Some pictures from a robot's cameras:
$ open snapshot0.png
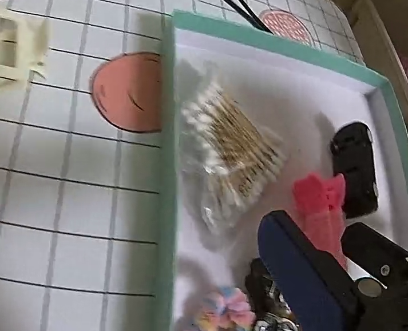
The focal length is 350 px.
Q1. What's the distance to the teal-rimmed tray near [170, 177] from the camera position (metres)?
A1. The estimated depth of the teal-rimmed tray near [170, 177] from the camera is 0.175 m.

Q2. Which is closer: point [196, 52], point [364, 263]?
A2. Comparing point [196, 52] with point [364, 263], the nearer to the camera is point [364, 263].

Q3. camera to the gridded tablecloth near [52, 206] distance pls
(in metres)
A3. The distance from the camera to the gridded tablecloth near [52, 206] is 0.166 m.

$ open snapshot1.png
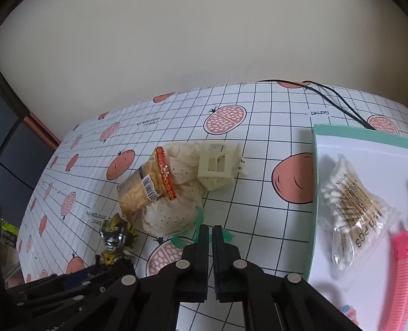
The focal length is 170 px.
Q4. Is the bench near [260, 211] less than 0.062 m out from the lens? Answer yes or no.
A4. No.

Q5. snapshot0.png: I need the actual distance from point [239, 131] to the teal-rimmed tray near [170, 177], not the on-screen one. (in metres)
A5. The distance separating point [239, 131] and the teal-rimmed tray near [170, 177] is roughly 0.048 m.

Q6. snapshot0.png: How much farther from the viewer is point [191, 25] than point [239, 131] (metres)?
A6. Compared with point [239, 131], point [191, 25] is farther from the lens by 0.034 m.

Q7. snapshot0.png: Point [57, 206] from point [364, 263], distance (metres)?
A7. The segment joining point [57, 206] and point [364, 263] has a length of 0.160 m.

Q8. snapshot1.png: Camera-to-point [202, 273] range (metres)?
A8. Point [202, 273] sits 0.073 m from the camera.

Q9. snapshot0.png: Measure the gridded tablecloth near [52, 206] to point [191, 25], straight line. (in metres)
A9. The distance from the gridded tablecloth near [52, 206] to point [191, 25] is 0.150 m.

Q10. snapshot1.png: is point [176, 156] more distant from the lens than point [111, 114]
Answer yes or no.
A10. No.

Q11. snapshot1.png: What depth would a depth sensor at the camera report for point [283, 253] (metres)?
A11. The distance between the lens and point [283, 253] is 0.124 m.

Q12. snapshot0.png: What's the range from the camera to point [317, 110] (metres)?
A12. By my estimate, point [317, 110] is 0.278 m from the camera.

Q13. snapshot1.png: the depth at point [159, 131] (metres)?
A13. The image puts point [159, 131] at a depth of 0.293 m.

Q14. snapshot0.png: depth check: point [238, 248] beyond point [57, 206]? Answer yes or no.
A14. Yes.

